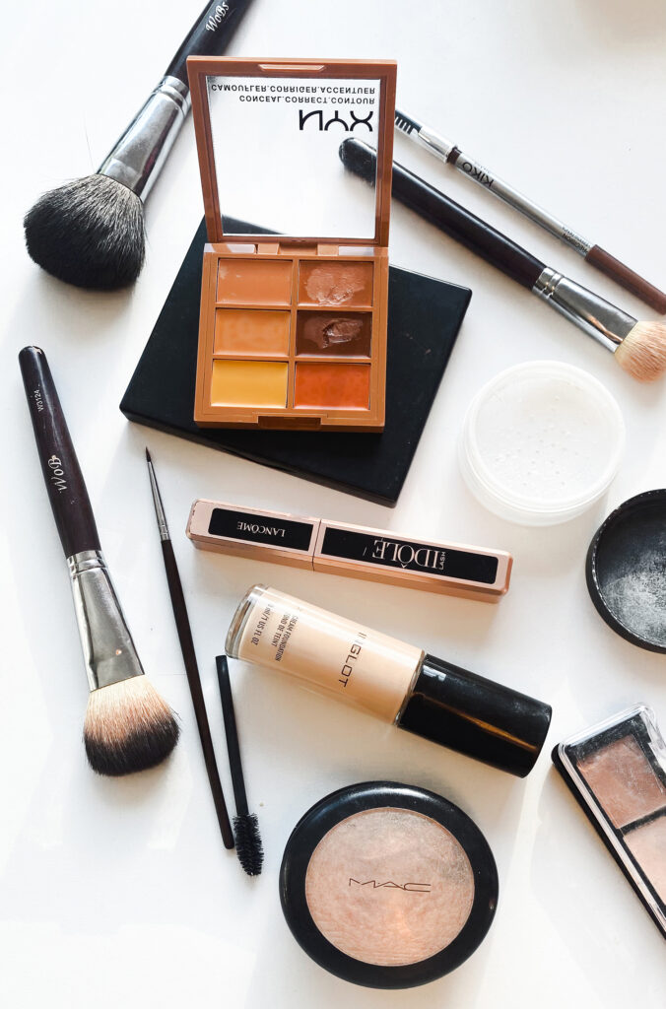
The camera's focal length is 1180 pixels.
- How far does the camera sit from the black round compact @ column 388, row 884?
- Roughly 42.0 cm.
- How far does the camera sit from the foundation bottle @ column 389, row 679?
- Roughly 42.4 cm.
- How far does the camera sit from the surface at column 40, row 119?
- Roughly 48.3 cm.
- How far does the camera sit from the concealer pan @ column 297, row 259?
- Roughly 44.7 cm.
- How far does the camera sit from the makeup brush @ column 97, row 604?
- Roughly 44.1 cm.
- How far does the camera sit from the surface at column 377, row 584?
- Roughly 45.5 cm.
